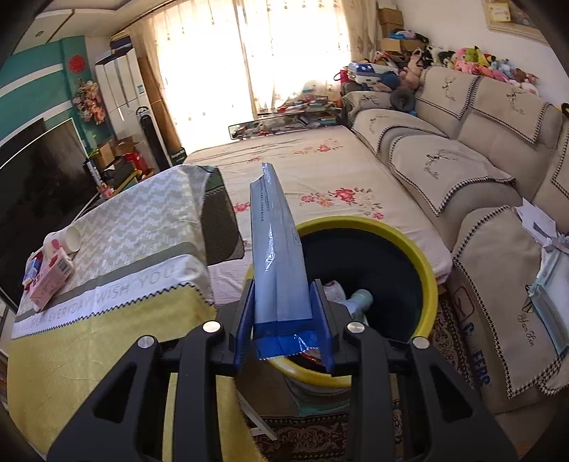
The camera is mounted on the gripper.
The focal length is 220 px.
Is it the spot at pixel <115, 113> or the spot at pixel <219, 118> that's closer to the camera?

The spot at pixel <115, 113>

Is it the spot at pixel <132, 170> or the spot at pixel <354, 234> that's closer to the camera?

The spot at pixel <354, 234>

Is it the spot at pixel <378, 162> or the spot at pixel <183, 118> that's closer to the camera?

The spot at pixel <378, 162>

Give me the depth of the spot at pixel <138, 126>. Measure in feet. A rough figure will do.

~6 ft

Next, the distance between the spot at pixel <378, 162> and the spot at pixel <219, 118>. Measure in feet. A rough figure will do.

~7 ft

